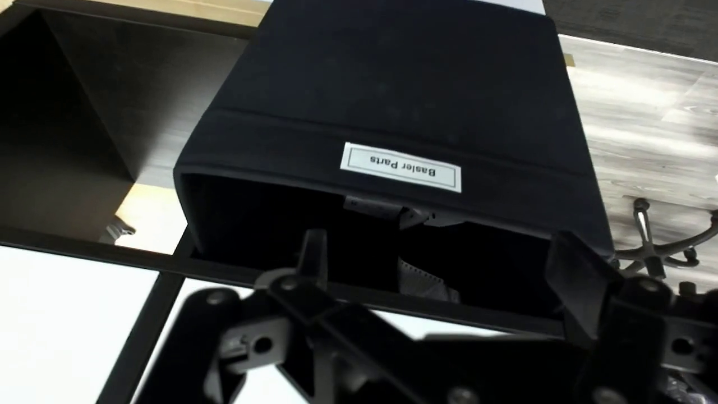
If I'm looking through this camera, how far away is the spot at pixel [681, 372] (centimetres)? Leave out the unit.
11.8

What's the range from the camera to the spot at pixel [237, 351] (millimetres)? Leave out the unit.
107

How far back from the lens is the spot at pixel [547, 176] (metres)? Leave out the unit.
0.325

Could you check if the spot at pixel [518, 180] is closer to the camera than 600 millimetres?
Yes

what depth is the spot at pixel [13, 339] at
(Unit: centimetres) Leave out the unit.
31.8

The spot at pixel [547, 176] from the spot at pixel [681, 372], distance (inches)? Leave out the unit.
8.9

